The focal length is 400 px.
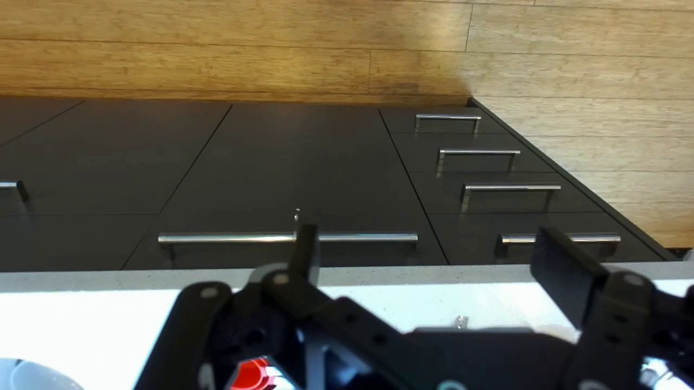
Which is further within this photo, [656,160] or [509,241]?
[656,160]

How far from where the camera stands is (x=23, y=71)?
119.4cm

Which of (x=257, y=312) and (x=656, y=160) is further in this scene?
(x=656, y=160)

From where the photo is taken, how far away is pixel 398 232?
1.762 feet

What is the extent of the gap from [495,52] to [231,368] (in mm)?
1382

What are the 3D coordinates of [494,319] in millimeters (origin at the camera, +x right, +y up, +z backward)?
(182, -155, -502)

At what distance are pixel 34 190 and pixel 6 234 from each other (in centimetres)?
14.0

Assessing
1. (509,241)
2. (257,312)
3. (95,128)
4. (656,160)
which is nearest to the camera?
(257,312)

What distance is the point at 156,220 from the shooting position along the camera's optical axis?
59.8 centimetres

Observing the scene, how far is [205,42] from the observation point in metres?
1.20

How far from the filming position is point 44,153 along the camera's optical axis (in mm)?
812

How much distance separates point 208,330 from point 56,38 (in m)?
1.43

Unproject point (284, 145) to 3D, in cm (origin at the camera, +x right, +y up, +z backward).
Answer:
(-15.1, 11.8, -91.3)

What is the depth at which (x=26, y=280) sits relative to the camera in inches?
17.85

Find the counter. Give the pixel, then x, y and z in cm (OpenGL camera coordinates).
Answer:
(98, 319), at (-29.1, -14.3, -46.0)

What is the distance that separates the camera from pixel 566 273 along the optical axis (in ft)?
0.44

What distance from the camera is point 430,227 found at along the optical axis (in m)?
0.62
